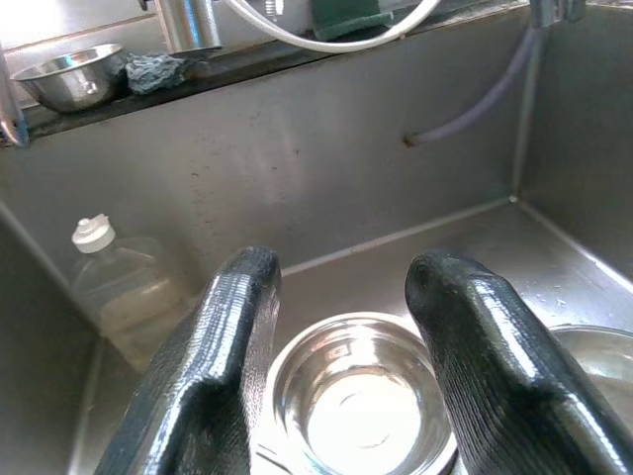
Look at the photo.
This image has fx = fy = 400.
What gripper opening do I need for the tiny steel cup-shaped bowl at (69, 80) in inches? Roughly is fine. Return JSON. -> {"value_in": 3}
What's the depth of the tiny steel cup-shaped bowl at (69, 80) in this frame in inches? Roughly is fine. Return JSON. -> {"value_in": 12}
